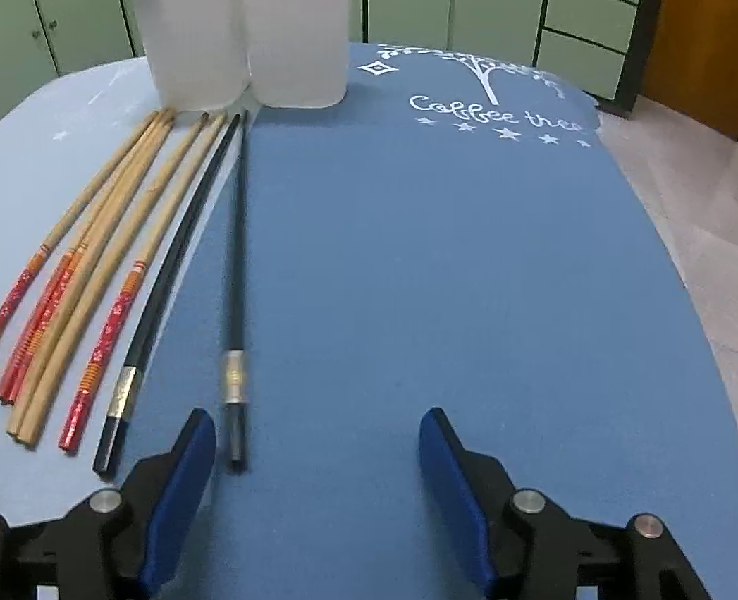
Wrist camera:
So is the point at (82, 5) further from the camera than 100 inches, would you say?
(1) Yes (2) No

(2) No

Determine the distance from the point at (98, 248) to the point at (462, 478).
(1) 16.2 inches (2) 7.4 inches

(2) 7.4 inches

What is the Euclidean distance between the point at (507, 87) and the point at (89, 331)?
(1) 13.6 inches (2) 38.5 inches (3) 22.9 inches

(1) 13.6 inches

